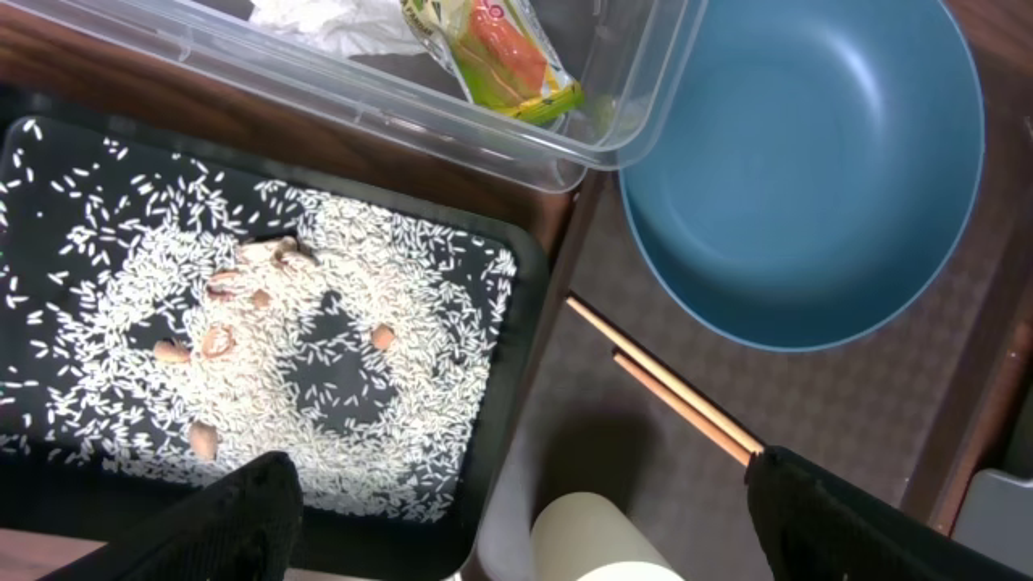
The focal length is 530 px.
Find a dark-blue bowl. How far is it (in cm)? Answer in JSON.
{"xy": [801, 188], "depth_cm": 31.1}
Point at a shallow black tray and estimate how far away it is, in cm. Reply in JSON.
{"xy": [58, 501], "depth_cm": 25.4}
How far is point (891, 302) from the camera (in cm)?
28.1
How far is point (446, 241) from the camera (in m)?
0.281
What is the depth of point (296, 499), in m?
0.098
